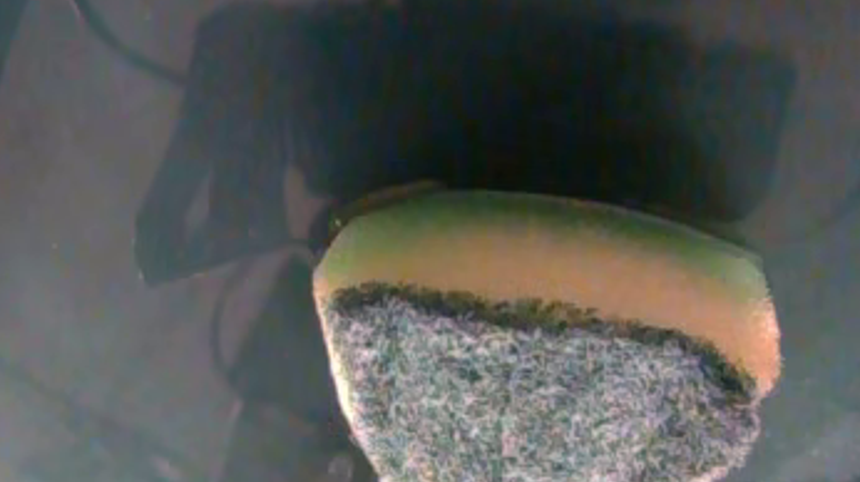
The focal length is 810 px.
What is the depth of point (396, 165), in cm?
11.0
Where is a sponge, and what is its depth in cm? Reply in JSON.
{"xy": [553, 324], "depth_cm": 8.9}
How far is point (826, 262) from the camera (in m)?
0.106
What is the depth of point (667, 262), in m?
0.091
